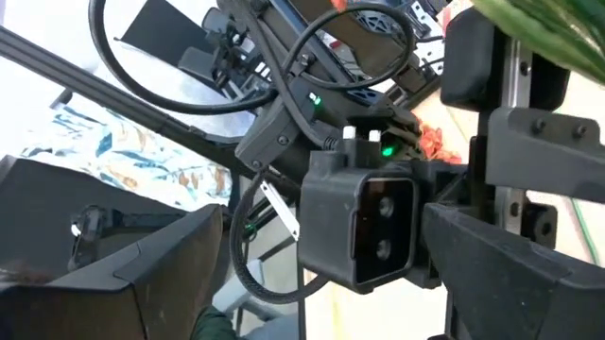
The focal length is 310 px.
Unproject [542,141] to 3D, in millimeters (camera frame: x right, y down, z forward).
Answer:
(86, -9, 107)

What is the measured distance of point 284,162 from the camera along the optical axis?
7.33 inches

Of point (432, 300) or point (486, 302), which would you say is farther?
point (432, 300)

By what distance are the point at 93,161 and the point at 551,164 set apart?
113.35 inches

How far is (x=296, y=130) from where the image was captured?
17.6cm

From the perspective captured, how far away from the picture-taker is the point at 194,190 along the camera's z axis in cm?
280.7

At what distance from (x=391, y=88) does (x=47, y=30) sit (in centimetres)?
394.9

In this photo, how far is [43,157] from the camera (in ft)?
7.172

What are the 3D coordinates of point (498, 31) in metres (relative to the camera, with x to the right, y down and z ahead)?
(0.078, -0.053, 0.119)

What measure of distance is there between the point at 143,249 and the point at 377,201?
0.275 ft

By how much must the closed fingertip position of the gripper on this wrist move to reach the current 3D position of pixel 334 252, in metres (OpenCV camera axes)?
(0.003, 0.015, 0.011)

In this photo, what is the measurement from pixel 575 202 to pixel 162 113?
639 mm

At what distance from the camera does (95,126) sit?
2.661m

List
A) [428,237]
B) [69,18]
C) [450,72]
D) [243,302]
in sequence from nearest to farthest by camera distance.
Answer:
[428,237] → [450,72] → [243,302] → [69,18]

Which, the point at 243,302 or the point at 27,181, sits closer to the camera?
the point at 243,302

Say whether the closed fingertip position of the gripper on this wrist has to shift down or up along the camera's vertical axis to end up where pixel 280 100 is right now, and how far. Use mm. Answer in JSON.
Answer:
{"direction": "up", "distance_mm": 57}

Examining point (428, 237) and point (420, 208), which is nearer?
point (428, 237)

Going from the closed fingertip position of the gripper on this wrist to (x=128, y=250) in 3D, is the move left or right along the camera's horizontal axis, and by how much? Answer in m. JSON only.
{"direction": "left", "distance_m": 0.049}

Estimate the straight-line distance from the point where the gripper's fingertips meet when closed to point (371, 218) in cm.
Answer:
2.0

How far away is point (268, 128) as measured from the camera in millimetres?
177

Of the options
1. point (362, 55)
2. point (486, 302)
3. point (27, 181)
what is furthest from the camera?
point (27, 181)

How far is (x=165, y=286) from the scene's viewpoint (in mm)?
68

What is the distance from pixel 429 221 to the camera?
102 mm

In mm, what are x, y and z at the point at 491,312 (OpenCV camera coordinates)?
(48, 36, 75)

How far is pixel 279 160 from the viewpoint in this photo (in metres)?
0.185

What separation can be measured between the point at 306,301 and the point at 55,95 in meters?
3.368

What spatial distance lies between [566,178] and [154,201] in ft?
8.988
